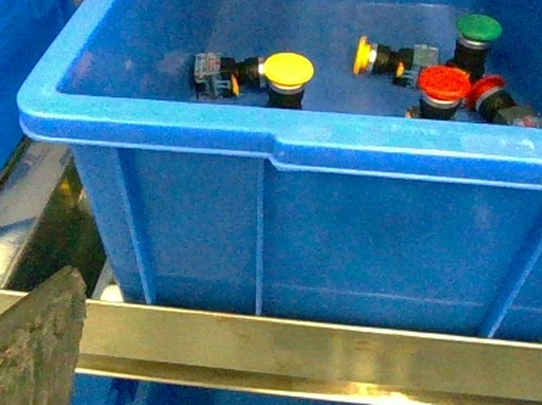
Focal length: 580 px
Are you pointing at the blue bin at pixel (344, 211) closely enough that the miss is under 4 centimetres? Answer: no
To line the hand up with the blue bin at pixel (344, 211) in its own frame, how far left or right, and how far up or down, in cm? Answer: Go 3.1 centimetres to the right and 8.6 centimetres down.
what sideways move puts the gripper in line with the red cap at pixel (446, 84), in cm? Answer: Around 14.9 centimetres to the right.
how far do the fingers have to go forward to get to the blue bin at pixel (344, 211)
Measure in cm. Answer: 14.6 centimetres or so.
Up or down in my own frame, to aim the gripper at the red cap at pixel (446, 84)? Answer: In gripper coordinates, pointing straight at the red cap at pixel (446, 84) requires the gripper to move down.
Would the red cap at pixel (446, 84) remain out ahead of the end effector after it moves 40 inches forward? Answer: no
